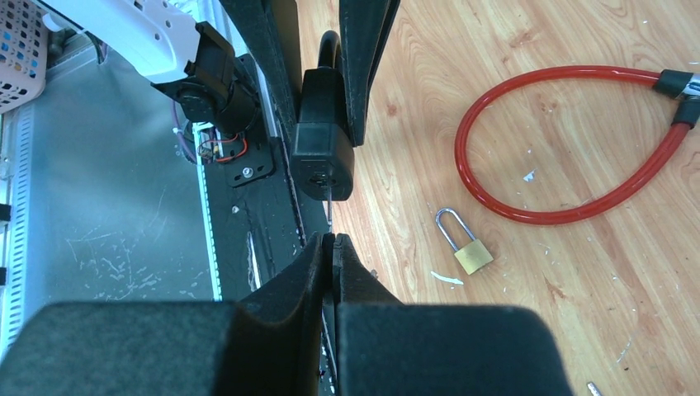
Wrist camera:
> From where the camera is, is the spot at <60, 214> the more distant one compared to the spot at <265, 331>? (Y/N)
Y
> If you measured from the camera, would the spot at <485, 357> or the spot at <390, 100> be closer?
the spot at <485, 357>
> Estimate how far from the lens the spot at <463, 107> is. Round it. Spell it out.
forty-one centimetres
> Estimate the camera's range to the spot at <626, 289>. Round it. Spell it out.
thirty-two centimetres
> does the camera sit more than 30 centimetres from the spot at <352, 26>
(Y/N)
N
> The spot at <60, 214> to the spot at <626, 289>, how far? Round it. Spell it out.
seventy-six centimetres
